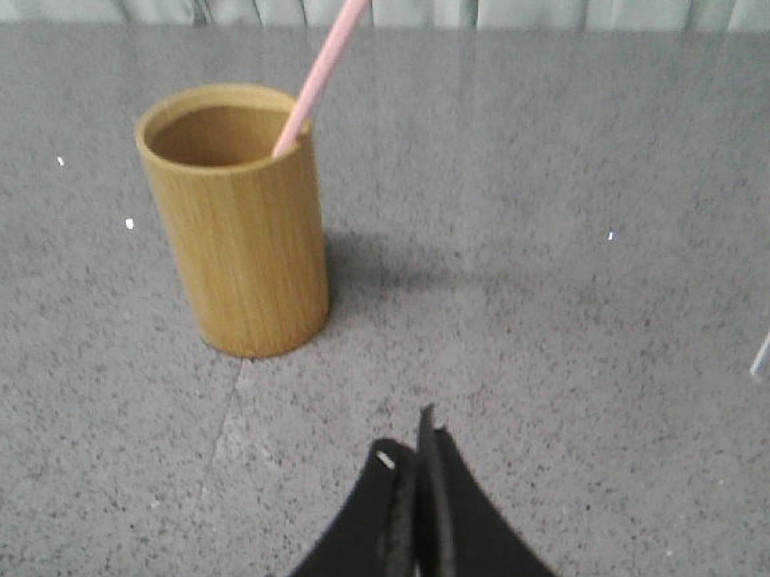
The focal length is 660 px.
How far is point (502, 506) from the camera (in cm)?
31.9
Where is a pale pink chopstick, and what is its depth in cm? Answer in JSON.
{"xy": [296, 121], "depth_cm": 30.0}
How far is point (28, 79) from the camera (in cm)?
62.3
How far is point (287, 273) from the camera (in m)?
0.347
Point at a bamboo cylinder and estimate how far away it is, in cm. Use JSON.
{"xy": [237, 206], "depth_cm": 30.4}
